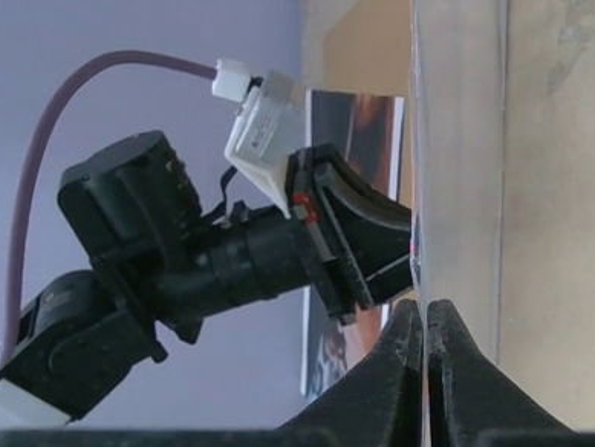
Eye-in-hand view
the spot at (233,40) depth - 904 mm
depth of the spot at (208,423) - 876 mm
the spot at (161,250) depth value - 424 mm
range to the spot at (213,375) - 879 mm
